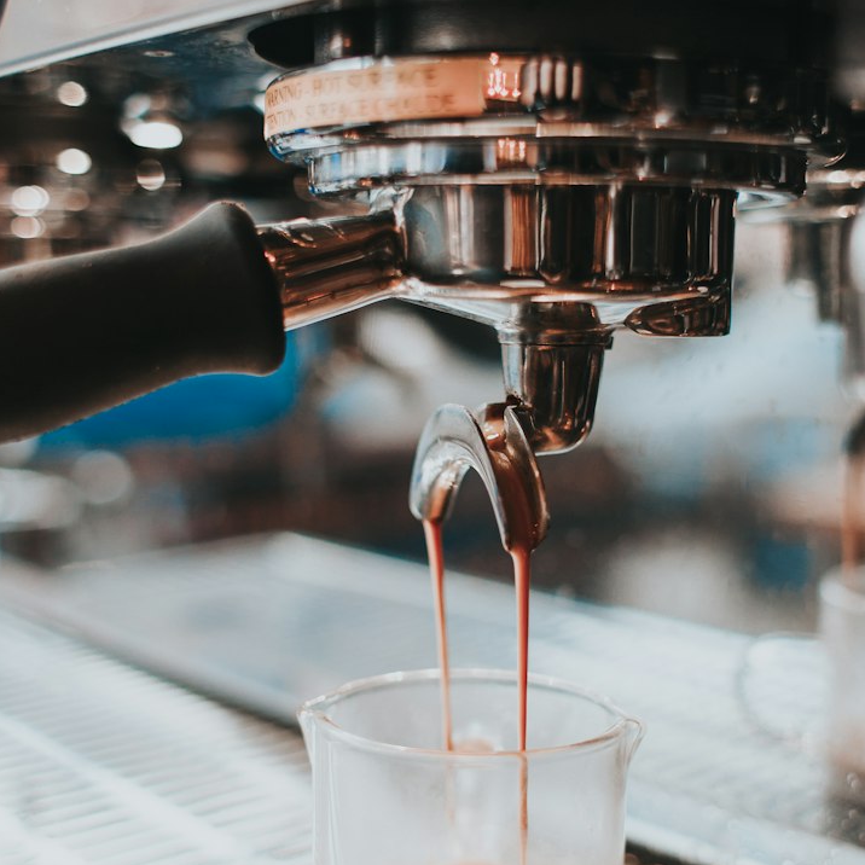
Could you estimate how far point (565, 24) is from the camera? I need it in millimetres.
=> 384 millimetres or so.
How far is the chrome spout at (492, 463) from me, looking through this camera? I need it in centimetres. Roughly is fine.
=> Maybe 43 centimetres.
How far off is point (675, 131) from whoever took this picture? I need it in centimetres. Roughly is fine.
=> I'd say 39 centimetres.
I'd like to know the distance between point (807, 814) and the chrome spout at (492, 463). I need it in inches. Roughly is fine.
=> Estimated: 6 inches.
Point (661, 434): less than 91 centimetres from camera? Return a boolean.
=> True
